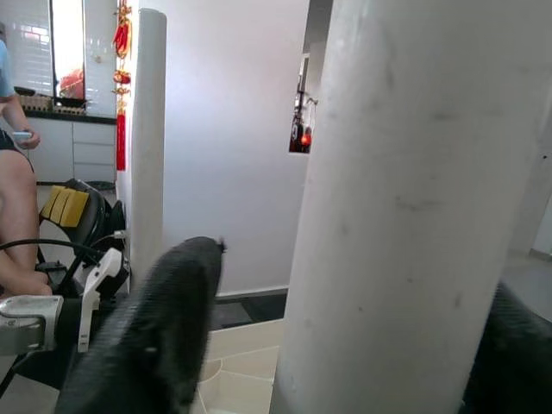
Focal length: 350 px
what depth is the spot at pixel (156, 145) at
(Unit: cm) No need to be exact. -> It's 41 cm away.
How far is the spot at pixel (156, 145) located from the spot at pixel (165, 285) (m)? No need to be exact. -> Roughly 0.37 m in a straight line.
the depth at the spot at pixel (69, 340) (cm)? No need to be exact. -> Around 35 cm.
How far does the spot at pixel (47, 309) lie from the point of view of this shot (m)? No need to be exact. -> Around 0.35 m.
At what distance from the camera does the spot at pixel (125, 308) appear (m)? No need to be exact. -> Approximately 0.06 m.
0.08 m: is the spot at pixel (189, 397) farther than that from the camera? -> No
